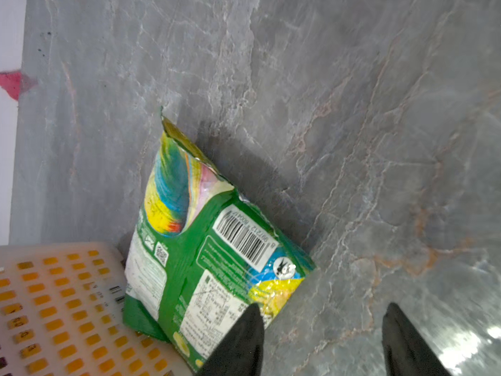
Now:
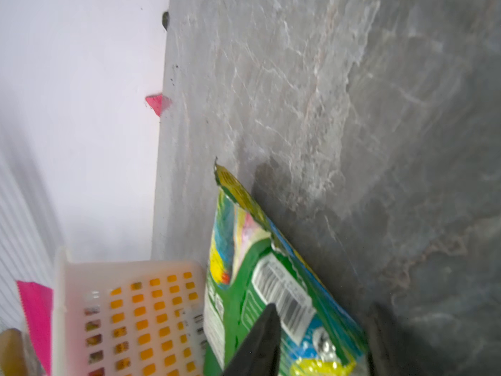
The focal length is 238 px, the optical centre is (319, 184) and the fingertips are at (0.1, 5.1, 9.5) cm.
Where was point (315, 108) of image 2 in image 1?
[227, 46]
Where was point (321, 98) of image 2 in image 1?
[231, 37]
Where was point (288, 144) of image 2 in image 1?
[206, 82]
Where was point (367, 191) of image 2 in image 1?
[272, 96]
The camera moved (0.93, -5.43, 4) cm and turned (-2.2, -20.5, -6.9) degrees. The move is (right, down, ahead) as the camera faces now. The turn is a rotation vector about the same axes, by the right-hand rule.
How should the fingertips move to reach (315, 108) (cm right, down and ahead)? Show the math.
Same point in image 1: (227, 46)
Lens distortion: small, but non-square pixels can throw off triangulation
Depth ~ 11.1 cm
Right of the camera ~ -0.2 cm
Down from the camera ~ -3.3 cm
From the fingertips = (right, down, depth) - fingertips = (-0.2, -3.3, 11.1) - (0.1, 5.1, 9.5) = (-0.3, -8.4, 1.6) cm
Between the fingers? no
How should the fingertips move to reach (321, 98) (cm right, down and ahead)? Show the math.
Same point in image 1: (231, 37)
Lens distortion: small, but non-square pixels can throw off triangulation
Depth ~ 10.8 cm
Right of the camera ~ 0.1 cm
Down from the camera ~ -3.6 cm
From the fingertips = (right, down, depth) - fingertips = (0.1, -3.6, 10.8) - (0.1, 5.1, 9.5) = (0.0, -8.7, 1.3) cm
Between the fingers? no
